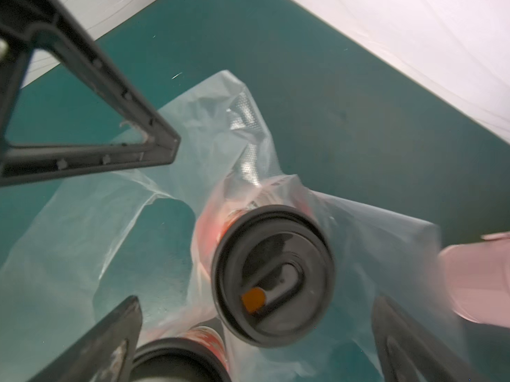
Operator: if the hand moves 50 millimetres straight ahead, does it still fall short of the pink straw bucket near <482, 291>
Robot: Yes.
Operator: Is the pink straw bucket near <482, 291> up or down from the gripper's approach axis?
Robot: down
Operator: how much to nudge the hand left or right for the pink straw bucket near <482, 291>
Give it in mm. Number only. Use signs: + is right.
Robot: 268
